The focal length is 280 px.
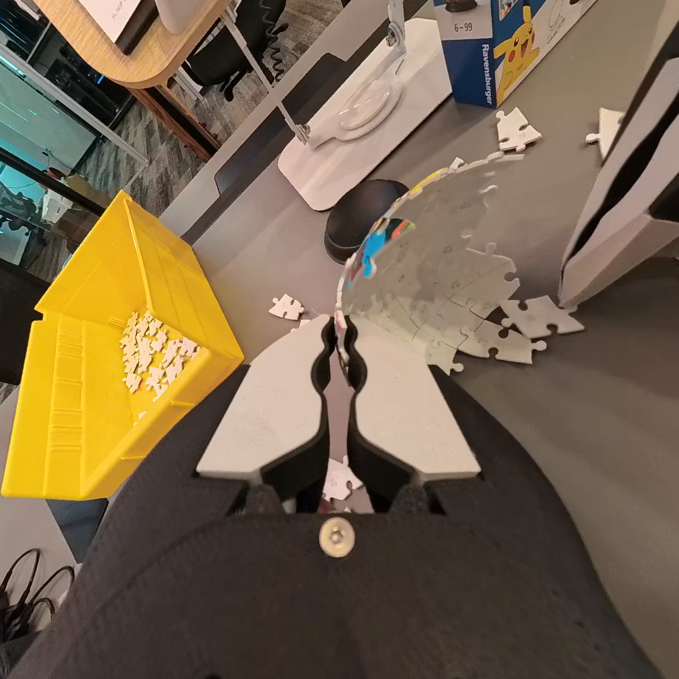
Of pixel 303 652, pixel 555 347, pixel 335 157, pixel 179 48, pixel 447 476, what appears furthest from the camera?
pixel 335 157

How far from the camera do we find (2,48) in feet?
7.792

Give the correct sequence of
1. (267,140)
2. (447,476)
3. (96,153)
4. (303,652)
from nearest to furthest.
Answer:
(303,652) < (447,476) < (267,140) < (96,153)

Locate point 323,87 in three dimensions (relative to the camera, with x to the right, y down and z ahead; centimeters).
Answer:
(-2.2, -34.6, 39.2)

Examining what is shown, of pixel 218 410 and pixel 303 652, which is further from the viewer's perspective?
pixel 218 410

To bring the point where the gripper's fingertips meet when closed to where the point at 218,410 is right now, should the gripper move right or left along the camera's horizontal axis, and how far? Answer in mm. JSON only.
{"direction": "left", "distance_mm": 33}

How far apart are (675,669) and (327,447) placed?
0.543 feet

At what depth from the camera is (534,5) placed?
19.4 centimetres

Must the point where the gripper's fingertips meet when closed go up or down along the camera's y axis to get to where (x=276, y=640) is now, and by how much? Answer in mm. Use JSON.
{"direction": "down", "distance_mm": 51}

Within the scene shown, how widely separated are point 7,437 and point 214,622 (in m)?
0.940

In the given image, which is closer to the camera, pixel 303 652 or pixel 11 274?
pixel 303 652

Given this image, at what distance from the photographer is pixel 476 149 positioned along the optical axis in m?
0.232

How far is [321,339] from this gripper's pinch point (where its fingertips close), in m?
0.037

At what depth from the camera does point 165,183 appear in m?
2.732

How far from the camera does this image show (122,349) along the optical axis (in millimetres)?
440

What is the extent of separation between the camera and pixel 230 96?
142.9cm

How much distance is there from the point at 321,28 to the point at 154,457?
120.95 inches

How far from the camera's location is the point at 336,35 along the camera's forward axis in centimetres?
42.4

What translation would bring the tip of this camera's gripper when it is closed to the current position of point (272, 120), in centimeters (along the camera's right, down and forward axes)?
(-10.3, -32.9, 29.8)

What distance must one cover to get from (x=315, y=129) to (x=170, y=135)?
3949mm

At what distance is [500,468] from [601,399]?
12.6 centimetres

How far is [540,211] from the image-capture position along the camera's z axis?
0.623ft

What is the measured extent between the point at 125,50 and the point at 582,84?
12.77 inches

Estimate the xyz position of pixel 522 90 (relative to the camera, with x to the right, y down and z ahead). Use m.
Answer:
(0.146, -0.199, 0.227)

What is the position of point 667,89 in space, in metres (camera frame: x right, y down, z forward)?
(0.128, -0.097, 0.111)

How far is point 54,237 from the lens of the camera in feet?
14.347

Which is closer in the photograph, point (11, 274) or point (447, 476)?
point (447, 476)
